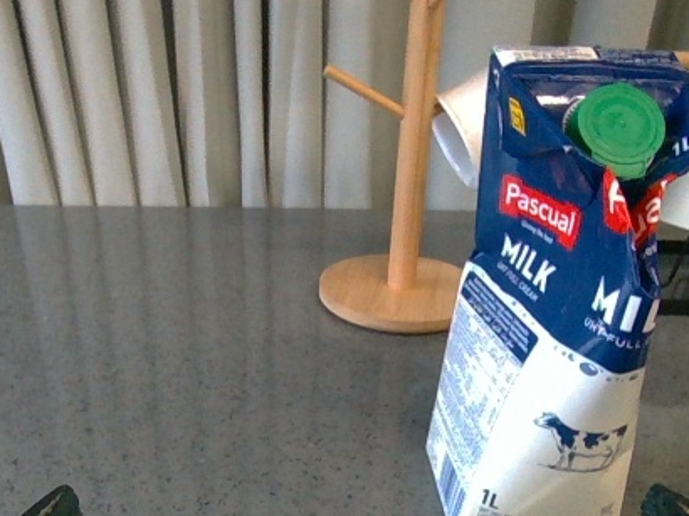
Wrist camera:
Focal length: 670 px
From the camera's view, the hand is located, with respect to the wooden stand at (x=399, y=293), on the left.
Relative to the gripper, the carton at (x=533, y=421) is on the right.
To line up with the green screw cap at (x=615, y=125), the gripper should sidestep right.
Toward the carton at (x=533, y=421), the green screw cap at (x=615, y=125) must move in the image in this vertical direction: down.
In image terms, the vertical direction the wooden stand at (x=399, y=293) must move to reach the carton at (x=533, y=421) is down.
the depth move for the wooden stand at (x=399, y=293) to reach the carton at (x=533, y=421), relative to the camera, is closer
